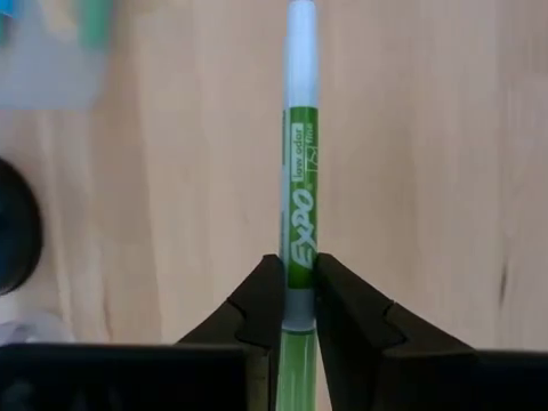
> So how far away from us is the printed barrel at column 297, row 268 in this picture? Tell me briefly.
The camera is 10.0cm from the printed barrel at column 297, row 268.
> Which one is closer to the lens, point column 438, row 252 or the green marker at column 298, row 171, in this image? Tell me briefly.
The green marker at column 298, row 171 is the nearer one.
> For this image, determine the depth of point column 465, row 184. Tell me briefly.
Maybe 24.4cm.
